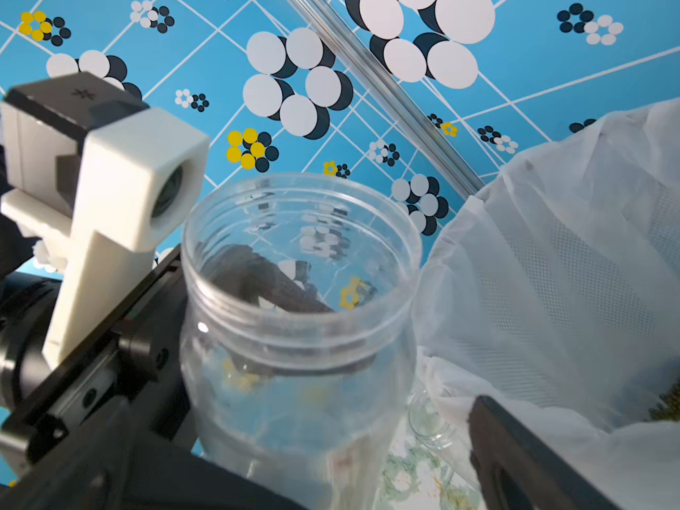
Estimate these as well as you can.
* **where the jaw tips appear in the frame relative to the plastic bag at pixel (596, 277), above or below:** below
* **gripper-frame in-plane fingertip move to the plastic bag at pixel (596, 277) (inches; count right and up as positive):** [10.9, -4.0]
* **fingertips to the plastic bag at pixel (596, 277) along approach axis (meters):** 0.203
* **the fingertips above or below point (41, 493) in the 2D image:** above
